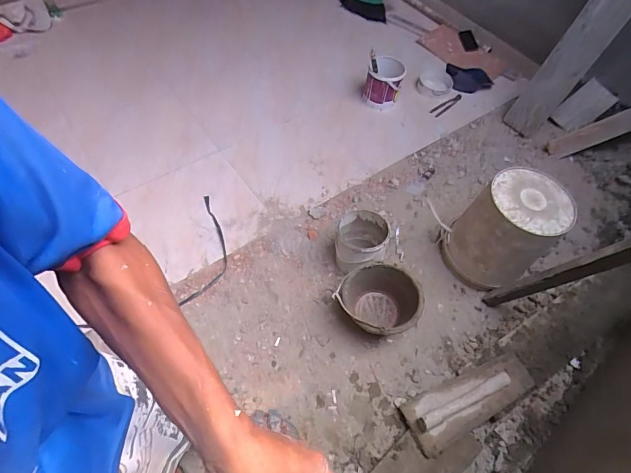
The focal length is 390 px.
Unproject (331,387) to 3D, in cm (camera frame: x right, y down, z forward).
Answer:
(4.9, 46.2, 119.1)

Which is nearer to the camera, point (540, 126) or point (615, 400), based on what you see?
point (615, 400)

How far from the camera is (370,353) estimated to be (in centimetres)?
123.7

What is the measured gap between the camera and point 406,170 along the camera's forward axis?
1.680 m

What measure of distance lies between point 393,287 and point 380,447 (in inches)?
18.34

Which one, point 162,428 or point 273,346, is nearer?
point 162,428

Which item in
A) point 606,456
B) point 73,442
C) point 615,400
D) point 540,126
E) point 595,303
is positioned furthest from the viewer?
point 540,126

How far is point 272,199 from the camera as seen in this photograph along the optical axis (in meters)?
1.564

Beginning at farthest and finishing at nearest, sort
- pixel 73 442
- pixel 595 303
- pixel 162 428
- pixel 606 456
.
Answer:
pixel 595 303 > pixel 606 456 > pixel 162 428 > pixel 73 442

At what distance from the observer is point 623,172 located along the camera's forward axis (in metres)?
1.628

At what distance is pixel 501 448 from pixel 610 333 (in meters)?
0.528

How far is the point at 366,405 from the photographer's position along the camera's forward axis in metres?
1.161

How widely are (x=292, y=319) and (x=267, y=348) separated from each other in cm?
12.5

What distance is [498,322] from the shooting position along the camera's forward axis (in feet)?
4.251

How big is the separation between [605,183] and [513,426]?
1102 millimetres

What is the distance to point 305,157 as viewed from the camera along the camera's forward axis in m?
1.713

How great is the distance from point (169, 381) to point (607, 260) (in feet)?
3.444

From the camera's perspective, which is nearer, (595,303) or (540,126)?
(595,303)

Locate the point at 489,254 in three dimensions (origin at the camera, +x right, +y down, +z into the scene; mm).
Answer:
(541, 56, 1212)

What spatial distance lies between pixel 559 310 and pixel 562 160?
699mm

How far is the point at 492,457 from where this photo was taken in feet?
3.671

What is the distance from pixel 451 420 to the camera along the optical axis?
1.099m

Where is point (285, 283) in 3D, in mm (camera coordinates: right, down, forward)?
(-105, 169, 1387)
